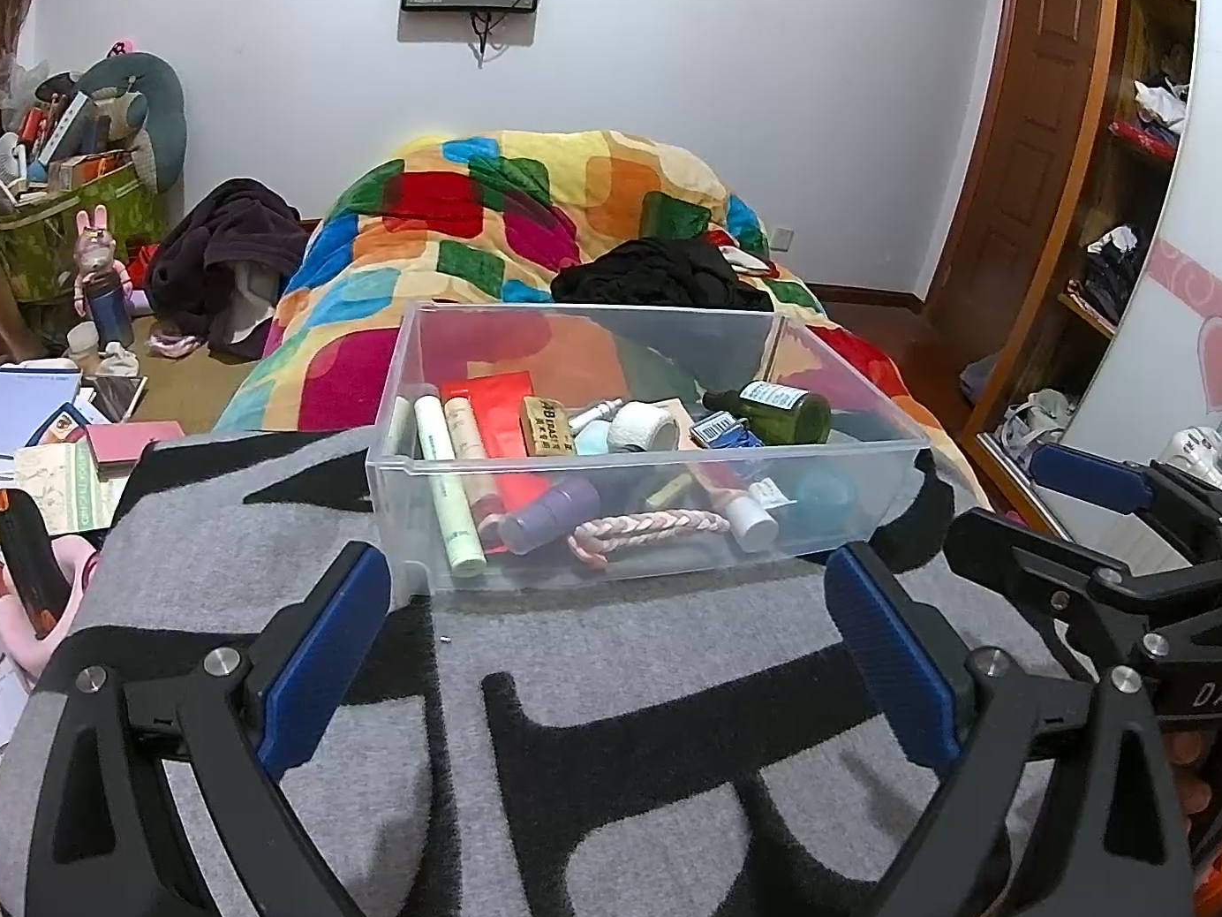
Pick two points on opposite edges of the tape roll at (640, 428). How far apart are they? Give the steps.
Actual size ≈ 3.7 cm
Edges: (609, 427), (676, 427)
Apparent size = 676 − 609 = 67 px
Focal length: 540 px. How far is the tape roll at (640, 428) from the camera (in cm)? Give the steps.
Depth = focal length × actual size / apparent size = 540 × 3.7 / 67 = 29.8 cm
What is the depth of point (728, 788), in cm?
15.3
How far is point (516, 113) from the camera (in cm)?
153.6
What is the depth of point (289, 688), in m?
0.061
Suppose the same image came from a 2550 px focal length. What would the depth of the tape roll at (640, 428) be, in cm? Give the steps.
Depth = focal length × actual size / apparent size = 2550 × 3.7 / 67 = 140.8 cm
